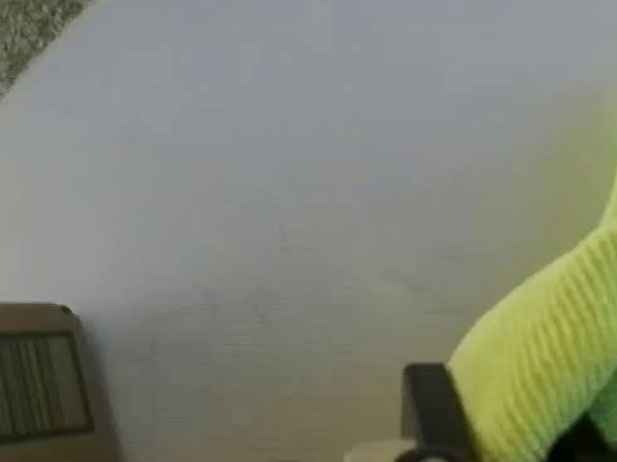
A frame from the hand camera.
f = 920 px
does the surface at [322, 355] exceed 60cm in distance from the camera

no

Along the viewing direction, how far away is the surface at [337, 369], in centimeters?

28.4cm

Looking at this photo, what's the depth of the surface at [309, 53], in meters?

0.299m

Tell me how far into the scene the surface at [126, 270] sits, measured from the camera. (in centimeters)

34.3cm

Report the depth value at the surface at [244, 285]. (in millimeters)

308mm

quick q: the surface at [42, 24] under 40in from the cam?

no

